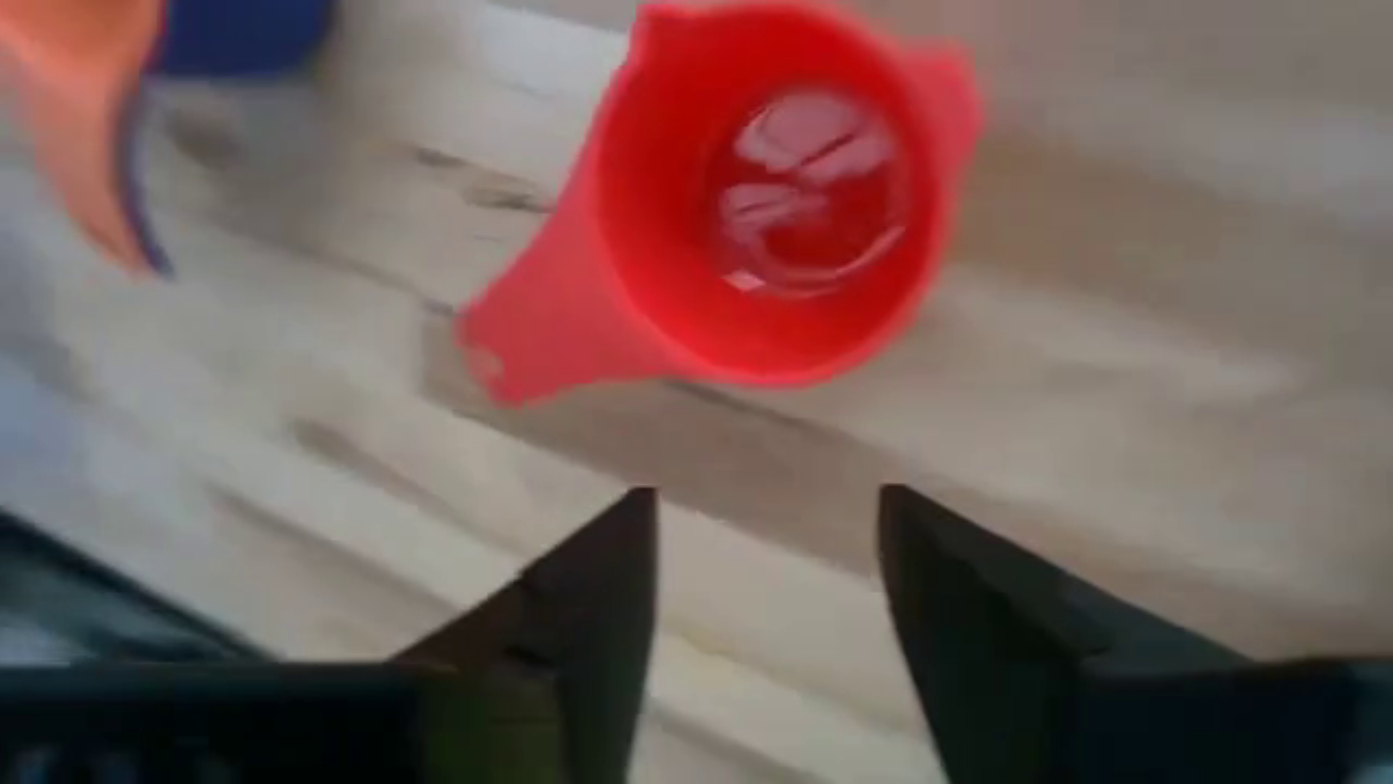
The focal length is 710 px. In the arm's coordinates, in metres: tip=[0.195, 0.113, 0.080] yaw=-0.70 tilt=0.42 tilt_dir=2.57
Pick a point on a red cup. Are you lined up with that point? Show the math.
Red cup: at (795, 194)
Where the gripper would land: (891, 336)
Gap right in the image ≈ -0.027 m
Gap up in the image ≈ 0.036 m
Image right, in the arm's axes = (cos(yaw), sin(yaw)) = (cos(-0.70), sin(-0.70)) = (0.765, -0.644)
Image up, in the arm's axes = (-sin(yaw), cos(yaw)) = (0.644, 0.765)
Move = gap right · image right + gap up · image up = -0.027 · (0.765, -0.644) + 0.036 · (0.644, 0.765) = (0.003, 0.045) m
Goal = tip + move = (0.195, 0.113) + (0.003, 0.045) = (0.198, 0.158) m
Distance to move = √(0.003² + 0.045²) = 0.045 m
Lined up (within 0.02 m)? 0.045 ≥ 0.02, so no
